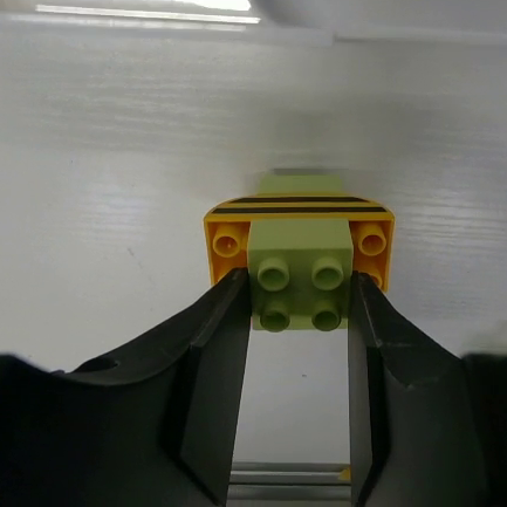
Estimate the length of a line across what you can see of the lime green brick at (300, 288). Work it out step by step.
True size ≈ 3.5 cm
Endpoints: (300, 219), (300, 328)
Apparent size = 328 − 219 = 109 px
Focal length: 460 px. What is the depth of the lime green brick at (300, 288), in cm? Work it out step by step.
Depth = focal length × true size ÷ apparent size = 460 × 3.5 ÷ 109 = 14.8 cm
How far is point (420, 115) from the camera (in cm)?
18.6
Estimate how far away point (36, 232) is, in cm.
20.5
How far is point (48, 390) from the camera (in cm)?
4.3
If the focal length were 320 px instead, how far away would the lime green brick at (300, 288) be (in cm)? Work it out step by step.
Depth = focal length × true size ÷ apparent size = 320 × 3.5 ÷ 109 = 10.3 cm
